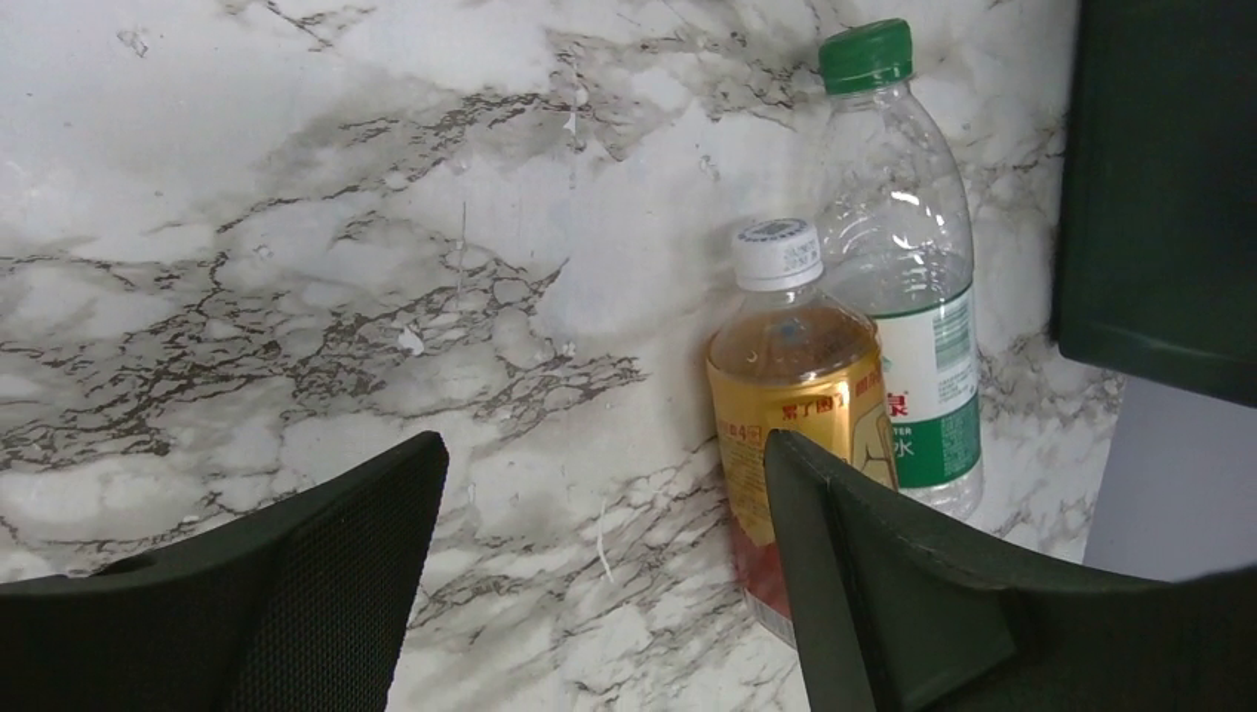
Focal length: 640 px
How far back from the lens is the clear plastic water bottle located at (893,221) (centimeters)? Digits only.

24.9

